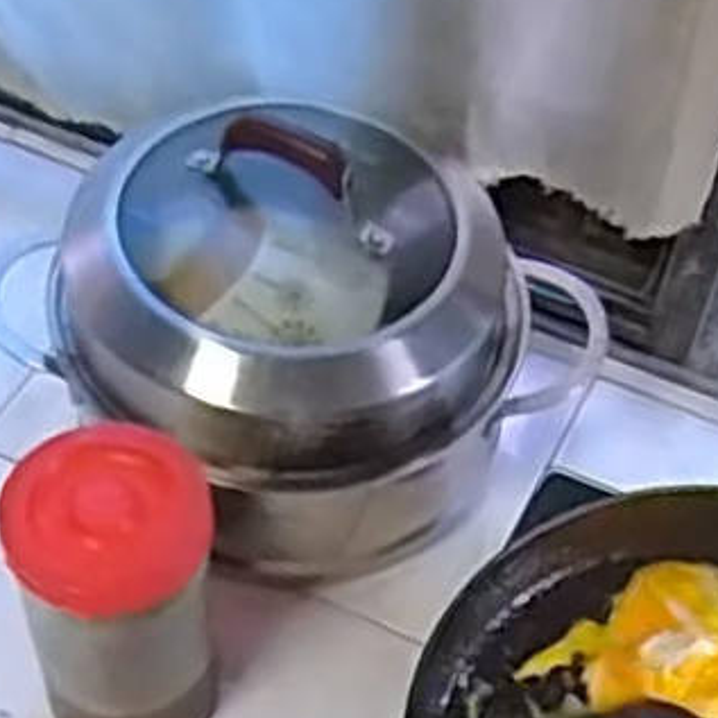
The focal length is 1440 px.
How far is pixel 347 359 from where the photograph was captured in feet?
2.295

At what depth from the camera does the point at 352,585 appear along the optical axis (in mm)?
773

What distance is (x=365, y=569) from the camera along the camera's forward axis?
75.5cm

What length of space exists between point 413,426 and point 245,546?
0.391 feet

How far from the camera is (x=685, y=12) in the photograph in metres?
0.677

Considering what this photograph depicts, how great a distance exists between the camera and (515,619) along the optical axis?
2.065 feet

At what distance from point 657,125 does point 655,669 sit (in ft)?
0.866

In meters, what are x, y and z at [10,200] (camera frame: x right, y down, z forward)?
(-0.224, -0.101, 0.936)

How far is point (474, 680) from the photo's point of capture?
610 mm

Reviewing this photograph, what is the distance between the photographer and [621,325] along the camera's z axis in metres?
0.835

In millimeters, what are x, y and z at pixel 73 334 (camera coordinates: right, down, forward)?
(-142, -12, 717)

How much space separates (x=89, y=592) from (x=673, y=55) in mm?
364

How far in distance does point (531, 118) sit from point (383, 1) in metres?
0.099

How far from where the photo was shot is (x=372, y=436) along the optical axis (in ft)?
2.273

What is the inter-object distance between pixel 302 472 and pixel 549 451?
193 mm

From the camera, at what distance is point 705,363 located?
2.736 feet

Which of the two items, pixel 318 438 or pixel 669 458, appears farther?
pixel 669 458

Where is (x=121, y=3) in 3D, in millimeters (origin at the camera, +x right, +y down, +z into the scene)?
(-133, -197, 827)

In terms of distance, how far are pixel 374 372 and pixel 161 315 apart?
0.108 metres
